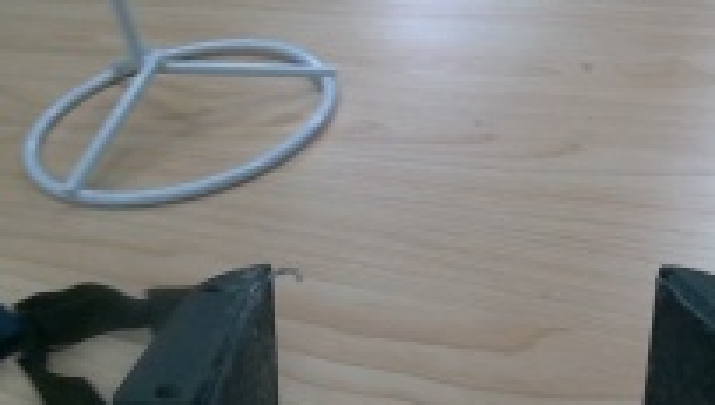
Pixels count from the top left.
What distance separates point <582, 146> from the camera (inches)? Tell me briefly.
Looks like 11.2 inches.

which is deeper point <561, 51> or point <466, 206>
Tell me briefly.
Point <561, 51> is the more distant one.

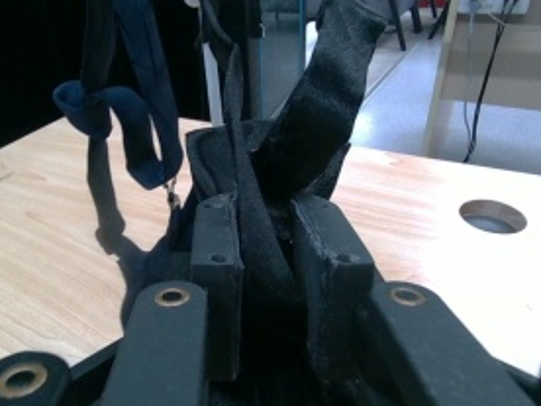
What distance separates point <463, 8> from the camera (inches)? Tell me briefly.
Looks like 49.1 inches.

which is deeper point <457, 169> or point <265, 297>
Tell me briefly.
Point <457, 169> is the more distant one.

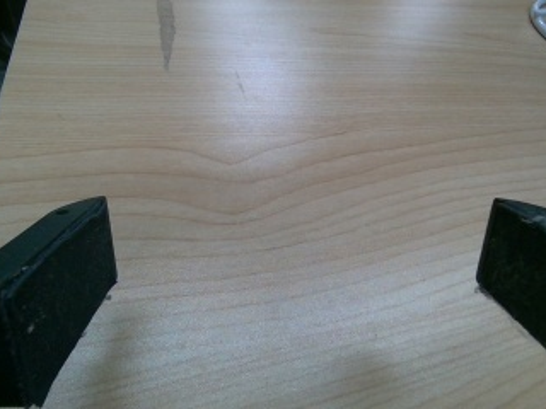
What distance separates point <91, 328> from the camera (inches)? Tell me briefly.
Looks like 4.0 inches.

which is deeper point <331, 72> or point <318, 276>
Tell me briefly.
Point <331, 72> is the more distant one.

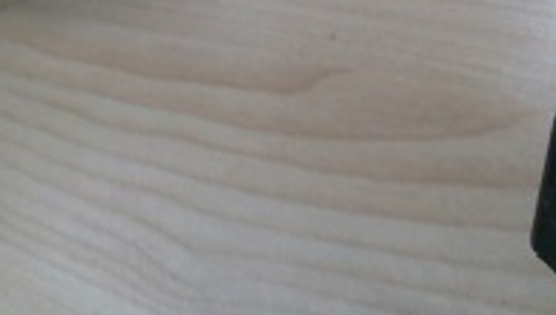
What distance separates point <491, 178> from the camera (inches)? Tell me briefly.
Looks like 6.0 inches.

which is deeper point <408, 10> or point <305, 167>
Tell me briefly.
Point <408, 10> is the more distant one.

